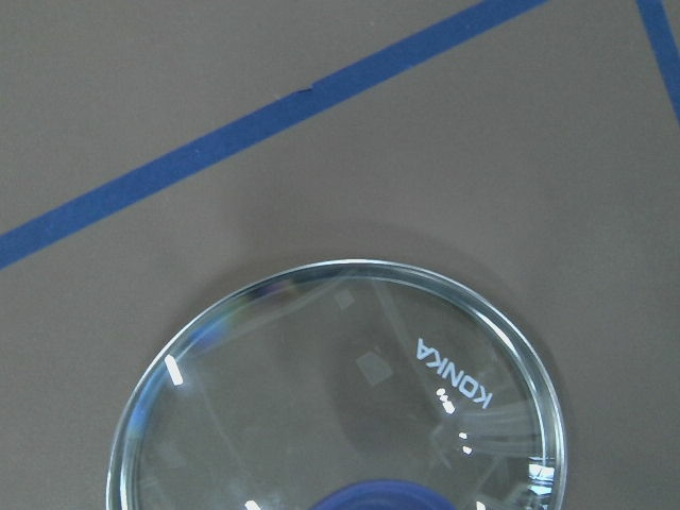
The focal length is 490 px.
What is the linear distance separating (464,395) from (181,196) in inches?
5.31

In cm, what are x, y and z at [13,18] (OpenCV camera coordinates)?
(-10.9, -7.9, 16.3)

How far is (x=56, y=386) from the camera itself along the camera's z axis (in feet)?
0.591

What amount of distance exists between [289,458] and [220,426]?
0.099 feet

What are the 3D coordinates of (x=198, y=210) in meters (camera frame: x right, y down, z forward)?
(-0.051, -0.017, 0.179)

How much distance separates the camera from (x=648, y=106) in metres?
0.198

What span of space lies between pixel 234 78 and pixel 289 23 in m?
0.027

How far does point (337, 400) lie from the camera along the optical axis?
0.195 metres

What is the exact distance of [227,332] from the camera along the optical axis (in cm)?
18.6

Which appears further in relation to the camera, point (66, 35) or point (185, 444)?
point (185, 444)

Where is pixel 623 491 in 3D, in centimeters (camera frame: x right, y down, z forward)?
(12.6, 10.4, 21.8)

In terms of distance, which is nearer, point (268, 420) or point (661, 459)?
point (268, 420)

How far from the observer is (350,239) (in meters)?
0.188

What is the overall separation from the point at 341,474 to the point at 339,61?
15.9 cm

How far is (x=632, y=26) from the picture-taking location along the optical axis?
19.3cm

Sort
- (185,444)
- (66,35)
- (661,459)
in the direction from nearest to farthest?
(66,35)
(185,444)
(661,459)

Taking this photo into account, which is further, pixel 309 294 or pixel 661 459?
pixel 661 459

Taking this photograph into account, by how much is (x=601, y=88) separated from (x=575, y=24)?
0.027 meters

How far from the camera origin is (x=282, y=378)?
0.191 m

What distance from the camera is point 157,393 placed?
0.185 metres

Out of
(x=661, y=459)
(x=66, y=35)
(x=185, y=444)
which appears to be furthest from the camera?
(x=661, y=459)

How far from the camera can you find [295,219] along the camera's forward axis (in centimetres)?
18.4

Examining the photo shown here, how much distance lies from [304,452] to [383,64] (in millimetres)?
152
